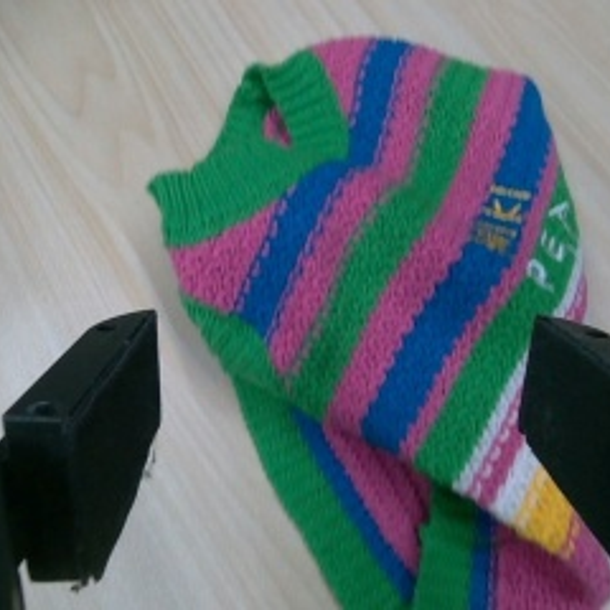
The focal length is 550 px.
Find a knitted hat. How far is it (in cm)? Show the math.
Position in the image: (372, 235)
Endpoints: (236, 391), (582, 289)
Apparent size = sqrt((582 - 236)**2 + (391 - 289)**2) = 361 px
Actual size ~ 12.0 cm
Depth = focal length * actual size / apparent size = 550 * 12.0 / 361 = 18.3 cm
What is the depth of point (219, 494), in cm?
19.0
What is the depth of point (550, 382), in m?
0.091
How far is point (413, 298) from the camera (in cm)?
17.1
